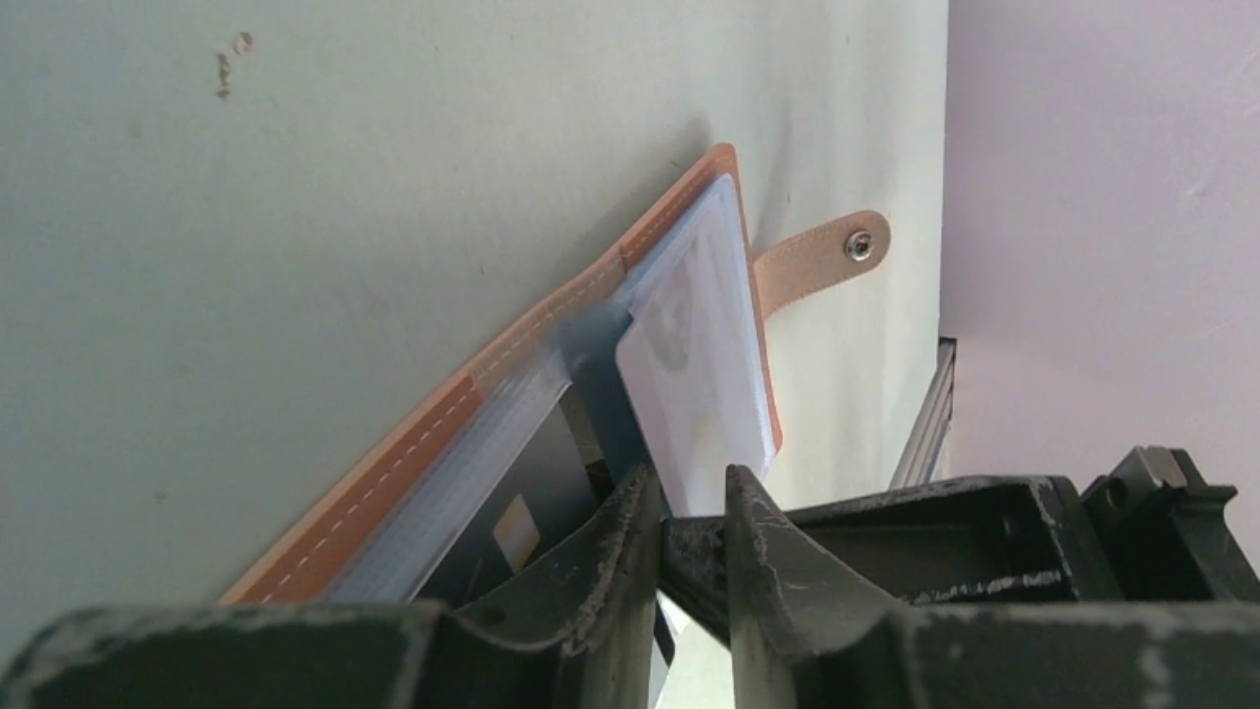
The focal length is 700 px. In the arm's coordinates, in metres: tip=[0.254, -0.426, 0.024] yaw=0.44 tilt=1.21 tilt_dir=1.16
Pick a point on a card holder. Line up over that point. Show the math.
Card holder: pixel (839, 249)
Going straight down, the gripper lands at: (616, 466)
Error right in the picture ~ 0.095 m
Error up in the picture ~ 0.047 m
Picture right, in the arm's axes = (cos(yaw), sin(yaw)) = (cos(0.44), sin(0.44)) = (0.905, 0.426)
Picture up, in the arm's axes = (-sin(yaw), cos(yaw)) = (-0.426, 0.905)
Move = error right * picture right + error up * picture up = 0.095 * (0.905, 0.426) + 0.047 * (-0.426, 0.905) = (0.066, 0.083) m
Goal = tip + move = (0.254, -0.426) + (0.066, 0.083) = (0.320, -0.343) m
Length of the move = sqrt(0.066**2 + 0.083**2) = 0.106 m
Lined up already (within 0.02 m)? 0.106 >= 0.02, so no
